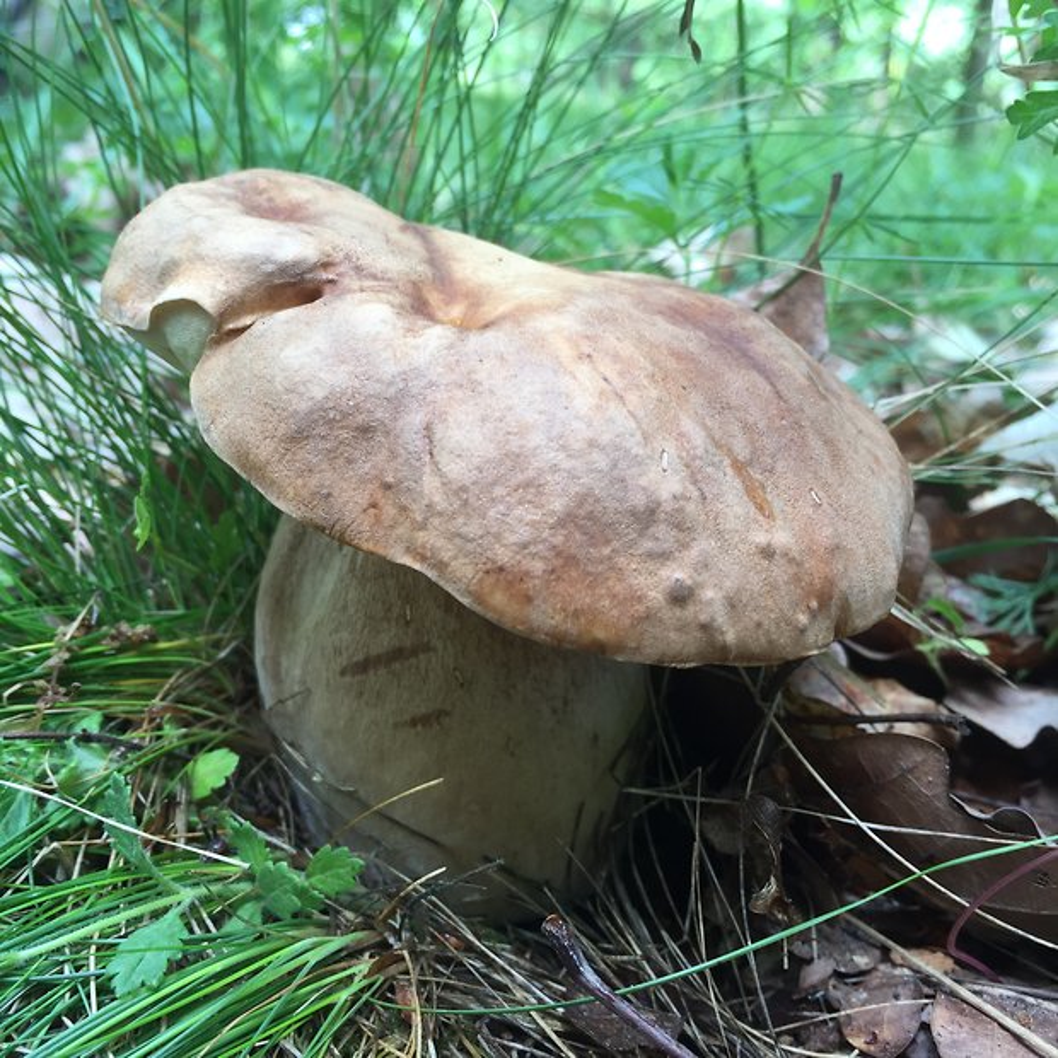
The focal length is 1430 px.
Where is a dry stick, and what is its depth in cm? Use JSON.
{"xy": [604, 990], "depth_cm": 27.1}
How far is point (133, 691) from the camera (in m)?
0.329
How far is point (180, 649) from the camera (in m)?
0.345
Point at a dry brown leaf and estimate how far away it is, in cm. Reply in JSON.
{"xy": [862, 702], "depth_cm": 35.7}
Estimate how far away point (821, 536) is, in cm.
26.7
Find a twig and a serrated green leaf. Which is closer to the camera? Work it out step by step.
Twig: at (886, 719), depth ≈ 32.5 cm
Serrated green leaf: at (127, 818), depth ≈ 27.6 cm
Comparison: 27.6 < 32.5
Closer to the camera: serrated green leaf
